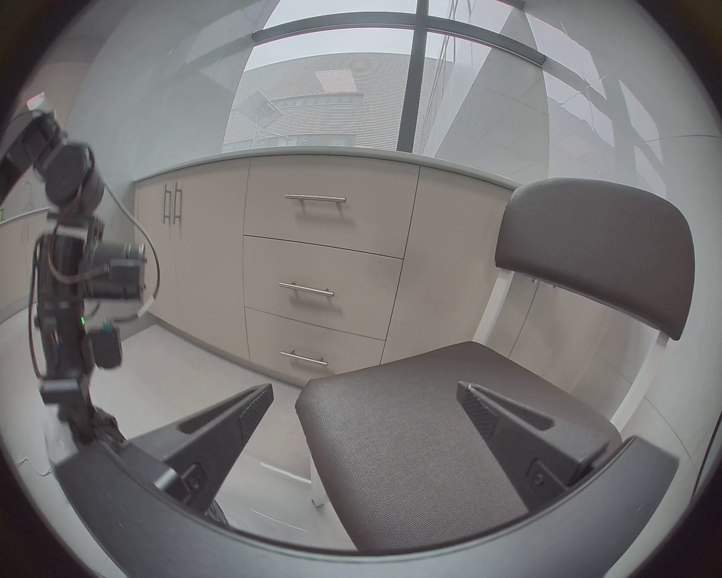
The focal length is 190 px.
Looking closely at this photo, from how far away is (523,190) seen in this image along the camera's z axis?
0.950ft

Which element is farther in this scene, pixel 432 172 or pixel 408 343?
pixel 408 343

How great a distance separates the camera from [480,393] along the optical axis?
0.07 m

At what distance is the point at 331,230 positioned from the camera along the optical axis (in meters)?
0.46

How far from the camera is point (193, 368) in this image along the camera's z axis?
63.1 centimetres

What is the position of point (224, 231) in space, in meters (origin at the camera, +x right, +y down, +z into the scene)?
(-0.415, -0.172, 0.503)

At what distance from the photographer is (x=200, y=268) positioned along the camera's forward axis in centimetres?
55.7

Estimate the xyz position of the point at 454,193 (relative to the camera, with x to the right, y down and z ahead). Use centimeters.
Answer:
(21.0, -21.5, 39.0)

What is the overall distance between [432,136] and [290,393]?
1239mm

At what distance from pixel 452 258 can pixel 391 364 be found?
0.30 metres

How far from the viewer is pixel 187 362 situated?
2.117 ft

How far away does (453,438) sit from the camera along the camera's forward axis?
142 millimetres

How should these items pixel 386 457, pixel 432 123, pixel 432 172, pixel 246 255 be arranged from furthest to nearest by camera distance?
pixel 432 123, pixel 246 255, pixel 432 172, pixel 386 457

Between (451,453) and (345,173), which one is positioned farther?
(345,173)

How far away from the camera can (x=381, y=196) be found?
0.42 metres

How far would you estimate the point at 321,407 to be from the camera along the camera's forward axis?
0.550ft

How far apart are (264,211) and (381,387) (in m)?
0.50

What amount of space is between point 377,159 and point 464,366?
44.9 centimetres

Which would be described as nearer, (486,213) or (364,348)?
(486,213)

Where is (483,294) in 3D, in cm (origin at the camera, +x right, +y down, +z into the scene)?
(31.1, 1.3, 44.5)

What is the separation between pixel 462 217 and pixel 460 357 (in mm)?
305

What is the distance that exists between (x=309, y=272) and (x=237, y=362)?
1.983 feet

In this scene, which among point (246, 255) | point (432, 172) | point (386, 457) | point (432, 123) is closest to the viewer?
point (386, 457)
